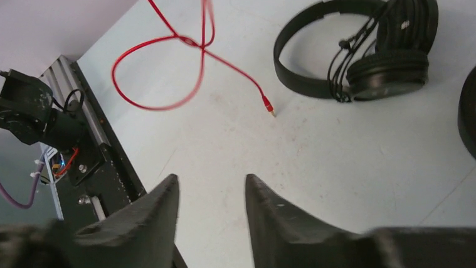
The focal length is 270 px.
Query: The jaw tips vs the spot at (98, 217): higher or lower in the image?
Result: Higher
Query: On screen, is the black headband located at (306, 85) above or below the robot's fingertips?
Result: Above
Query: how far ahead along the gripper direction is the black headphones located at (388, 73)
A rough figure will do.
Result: Around 12cm
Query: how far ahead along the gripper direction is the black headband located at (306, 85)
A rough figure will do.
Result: Around 16cm
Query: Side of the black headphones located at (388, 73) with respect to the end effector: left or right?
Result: Right
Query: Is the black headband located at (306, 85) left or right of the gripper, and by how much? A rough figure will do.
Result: Right by 10cm
